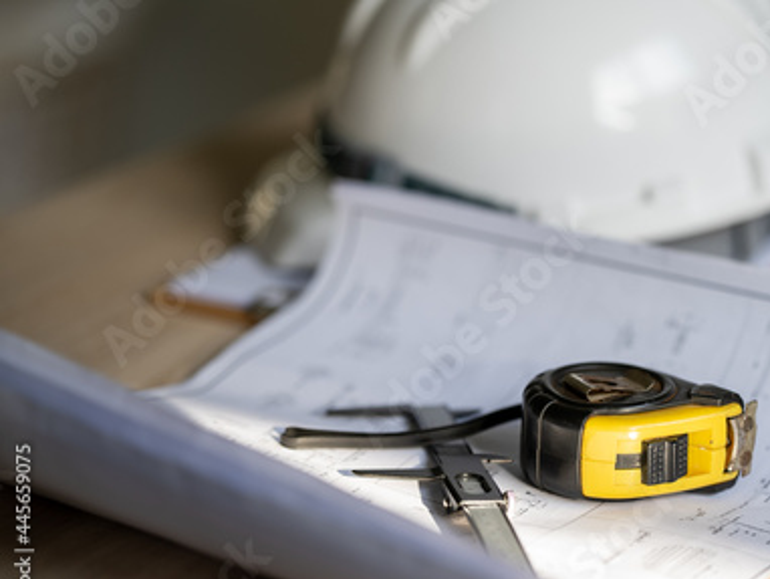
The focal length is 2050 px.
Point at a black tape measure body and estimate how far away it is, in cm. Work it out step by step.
Pixel: (579, 404)
Endpoints: (523, 442), (732, 392)
Apparent size = √((732 − 523)² + (442 − 392)²) = 215 px
Actual size ≈ 6.8 cm
Depth = focal length × actual size ÷ apparent size = 2050 × 6.8 ÷ 215 = 64.8 cm
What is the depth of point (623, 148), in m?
0.822
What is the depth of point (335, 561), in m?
0.565
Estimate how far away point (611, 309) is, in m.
0.758
